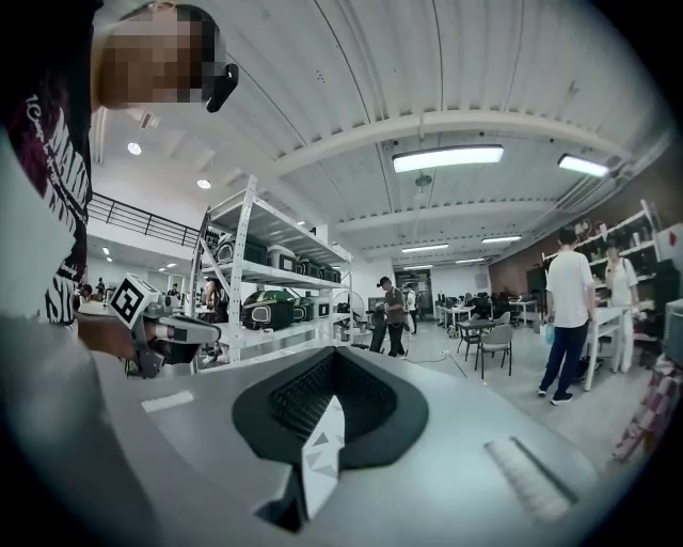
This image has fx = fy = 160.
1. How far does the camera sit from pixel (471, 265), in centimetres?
448.9 cm
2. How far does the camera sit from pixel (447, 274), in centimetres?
477.2 cm
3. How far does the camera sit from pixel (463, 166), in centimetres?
165.3 cm
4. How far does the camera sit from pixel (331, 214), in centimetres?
312.0 cm
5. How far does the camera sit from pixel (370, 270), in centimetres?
525.4 cm
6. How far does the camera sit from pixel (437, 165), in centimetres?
132.7 cm
